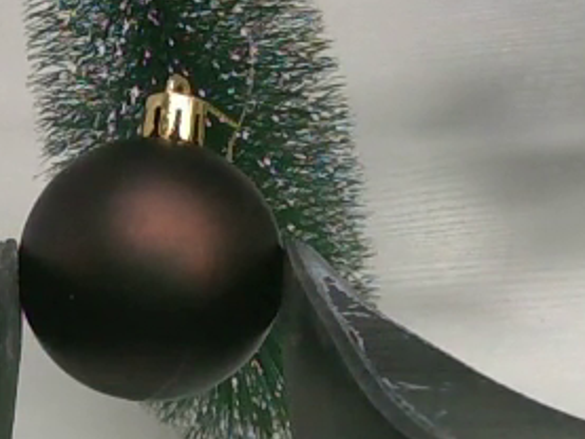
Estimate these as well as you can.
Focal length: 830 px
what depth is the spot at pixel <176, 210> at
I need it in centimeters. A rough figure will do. around 13 cm
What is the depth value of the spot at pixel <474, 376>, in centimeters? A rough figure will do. around 9 cm
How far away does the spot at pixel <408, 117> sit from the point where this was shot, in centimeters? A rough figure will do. around 53 cm
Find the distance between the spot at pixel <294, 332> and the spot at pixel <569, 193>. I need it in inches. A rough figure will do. around 16 in
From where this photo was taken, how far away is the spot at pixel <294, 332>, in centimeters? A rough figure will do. around 13 cm
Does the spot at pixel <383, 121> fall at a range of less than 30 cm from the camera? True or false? false
